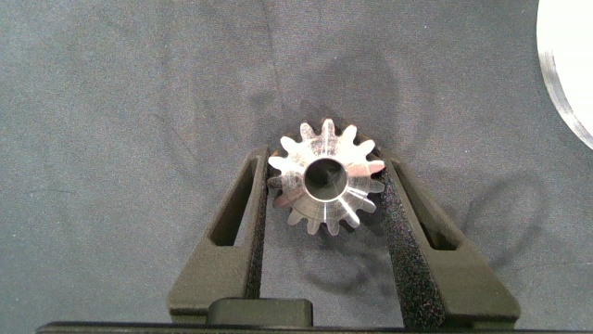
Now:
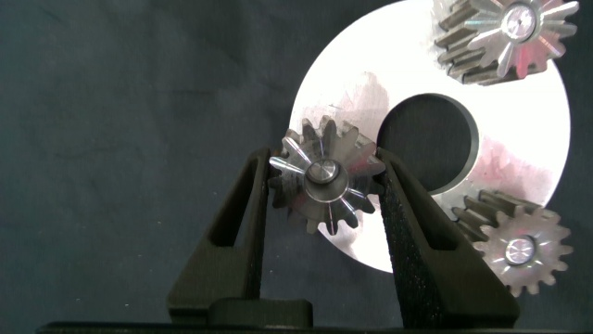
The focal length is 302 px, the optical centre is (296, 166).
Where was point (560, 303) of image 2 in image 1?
out of view
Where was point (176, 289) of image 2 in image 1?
on the gripper
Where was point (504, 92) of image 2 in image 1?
out of view
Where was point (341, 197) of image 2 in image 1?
moved
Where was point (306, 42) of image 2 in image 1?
out of view
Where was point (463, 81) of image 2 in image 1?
out of view
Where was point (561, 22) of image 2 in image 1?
out of view
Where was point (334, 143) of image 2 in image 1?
moved
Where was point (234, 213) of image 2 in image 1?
on the gripper
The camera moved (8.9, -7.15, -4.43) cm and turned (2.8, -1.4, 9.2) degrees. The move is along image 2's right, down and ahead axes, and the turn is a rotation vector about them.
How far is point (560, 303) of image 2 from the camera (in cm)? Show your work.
Match in image 1: out of view, so can't triangulate
Depth ≈ 16.9 cm
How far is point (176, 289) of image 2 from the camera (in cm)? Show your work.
Match in image 1: it moves with the camera, so can't triangulate
Depth ≈ 6.6 cm
